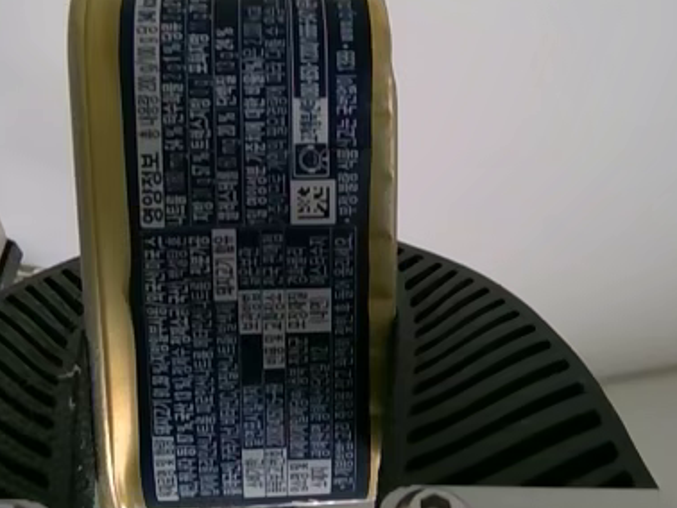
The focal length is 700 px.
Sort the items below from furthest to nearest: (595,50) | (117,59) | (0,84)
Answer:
(0,84) → (595,50) → (117,59)

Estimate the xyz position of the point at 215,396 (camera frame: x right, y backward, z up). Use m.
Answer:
(-0.019, -0.106, -0.021)

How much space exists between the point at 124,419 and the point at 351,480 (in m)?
0.037

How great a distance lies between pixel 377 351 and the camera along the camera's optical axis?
108mm

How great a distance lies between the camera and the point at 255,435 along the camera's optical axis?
0.354ft

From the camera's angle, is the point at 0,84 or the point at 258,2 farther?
the point at 0,84

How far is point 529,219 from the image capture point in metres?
1.135

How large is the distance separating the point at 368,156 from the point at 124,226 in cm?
3.6

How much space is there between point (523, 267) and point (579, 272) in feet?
0.324

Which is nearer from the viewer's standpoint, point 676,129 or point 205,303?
point 205,303

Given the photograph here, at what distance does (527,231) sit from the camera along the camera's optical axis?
118.6cm

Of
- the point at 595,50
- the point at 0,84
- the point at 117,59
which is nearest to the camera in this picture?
the point at 117,59

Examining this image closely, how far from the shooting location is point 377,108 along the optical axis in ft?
0.330

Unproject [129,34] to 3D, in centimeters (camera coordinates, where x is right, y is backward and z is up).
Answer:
(-2.9, -9.3, 3.0)

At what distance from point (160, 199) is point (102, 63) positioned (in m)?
0.020

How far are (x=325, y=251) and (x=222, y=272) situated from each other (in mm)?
15

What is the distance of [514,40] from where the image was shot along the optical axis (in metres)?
0.763

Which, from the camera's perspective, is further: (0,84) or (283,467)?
(0,84)

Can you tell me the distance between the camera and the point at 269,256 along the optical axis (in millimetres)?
102

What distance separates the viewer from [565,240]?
1.194m

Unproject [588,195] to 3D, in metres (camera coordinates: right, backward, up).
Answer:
(0.364, -1.044, 0.086)

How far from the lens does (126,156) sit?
96mm
